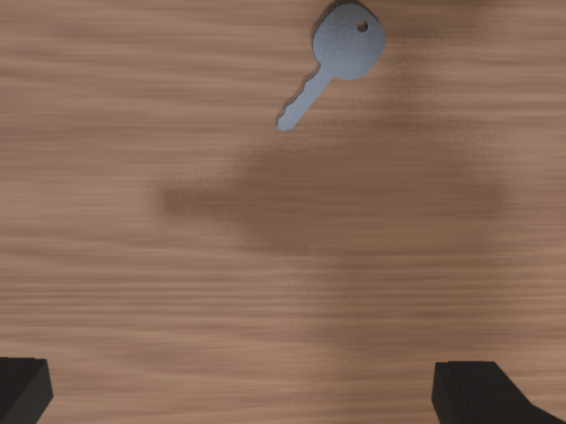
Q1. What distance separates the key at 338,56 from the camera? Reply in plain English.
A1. Measured from the camera, the key at 338,56 is 19.1 centimeters away.

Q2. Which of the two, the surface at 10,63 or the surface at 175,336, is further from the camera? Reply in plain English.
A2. Of the surface at 10,63 and the surface at 175,336, the one farther from the camera is the surface at 175,336.

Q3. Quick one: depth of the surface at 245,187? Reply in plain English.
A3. The scene depth at the surface at 245,187 is 21.1 centimeters.

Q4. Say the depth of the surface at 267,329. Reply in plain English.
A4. The distance from the camera to the surface at 267,329 is 23.5 centimeters.

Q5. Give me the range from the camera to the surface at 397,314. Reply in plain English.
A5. The z-distance from the camera to the surface at 397,314 is 23.6 centimeters.

